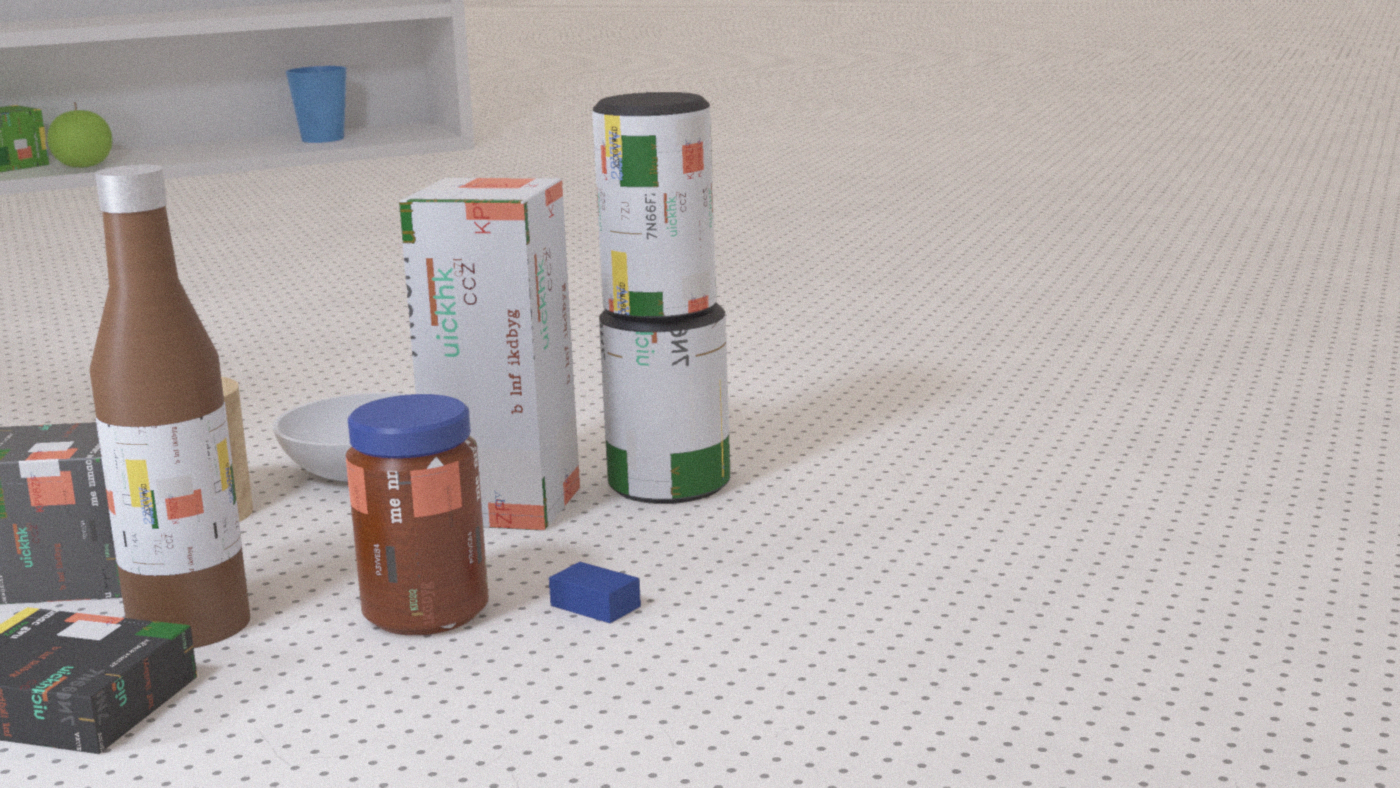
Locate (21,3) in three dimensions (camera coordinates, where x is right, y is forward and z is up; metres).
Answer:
(-0.855, 2.198, 0.492)

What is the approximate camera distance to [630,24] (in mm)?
3892

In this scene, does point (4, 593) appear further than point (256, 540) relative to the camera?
No

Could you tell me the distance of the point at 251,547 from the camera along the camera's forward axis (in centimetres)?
97.7

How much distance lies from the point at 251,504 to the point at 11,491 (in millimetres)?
162

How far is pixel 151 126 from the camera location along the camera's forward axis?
2.297m

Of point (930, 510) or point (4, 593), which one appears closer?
point (4, 593)

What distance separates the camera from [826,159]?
6.965 feet

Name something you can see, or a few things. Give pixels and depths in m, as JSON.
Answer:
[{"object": "box", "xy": [86, 676], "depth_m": 0.764}, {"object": "block", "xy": [595, 592], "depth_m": 0.863}]

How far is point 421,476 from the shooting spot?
2.717ft

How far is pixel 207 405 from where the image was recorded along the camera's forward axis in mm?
831

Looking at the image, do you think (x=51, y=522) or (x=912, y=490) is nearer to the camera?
(x=51, y=522)

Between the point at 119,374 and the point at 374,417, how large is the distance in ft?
0.390

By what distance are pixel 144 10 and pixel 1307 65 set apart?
1.786 m

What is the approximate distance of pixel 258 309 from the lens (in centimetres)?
150.2

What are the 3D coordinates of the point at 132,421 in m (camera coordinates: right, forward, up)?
(-0.266, 0.816, -0.013)

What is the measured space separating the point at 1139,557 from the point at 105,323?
1.752 ft

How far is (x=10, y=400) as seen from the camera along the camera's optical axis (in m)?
1.267
